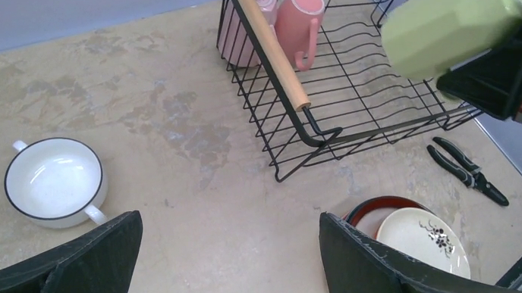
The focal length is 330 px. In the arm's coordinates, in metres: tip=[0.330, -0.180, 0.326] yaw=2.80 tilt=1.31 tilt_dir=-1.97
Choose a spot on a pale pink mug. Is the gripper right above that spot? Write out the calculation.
Pale pink mug: at (300, 11)
Going straight down, the gripper lands at: (188, 288)
Offset right in the image ≈ 0.132 m
Offset up in the image ≈ 0.387 m
Image right, in the arm's axes = (cos(yaw), sin(yaw)) = (cos(2.80), sin(2.80)) = (-0.942, 0.335)
Image up, in the arm's axes = (-sin(yaw), cos(yaw)) = (-0.335, -0.942)
Move = offset right × image right + offset up × image up = 0.132 × (-0.942, 0.335) + 0.387 × (-0.335, -0.942) = (-0.254, -0.320) m
New position = tip + move = (0.330, -0.180) + (-0.254, -0.320) = (0.076, -0.500) m
Length of the move = √((-0.254)² + (-0.320)²) = 0.409 m
Lined up (within 0.02 m)? 0.409 ≥ 0.02, so no
